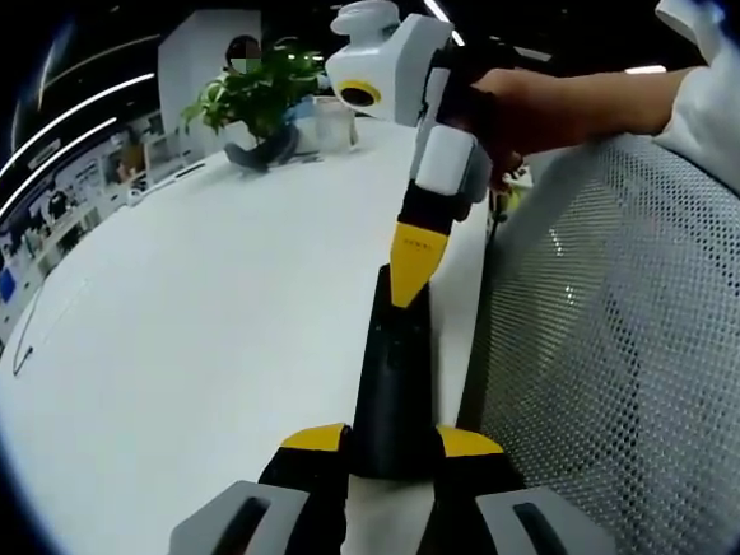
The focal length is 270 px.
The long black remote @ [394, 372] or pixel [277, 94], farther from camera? Pixel [277, 94]
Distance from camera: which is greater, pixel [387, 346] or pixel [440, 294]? Pixel [440, 294]
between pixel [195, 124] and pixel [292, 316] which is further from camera Pixel [195, 124]
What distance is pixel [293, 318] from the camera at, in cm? 18.4 centimetres
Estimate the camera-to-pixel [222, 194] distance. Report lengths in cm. 43.8 centimetres
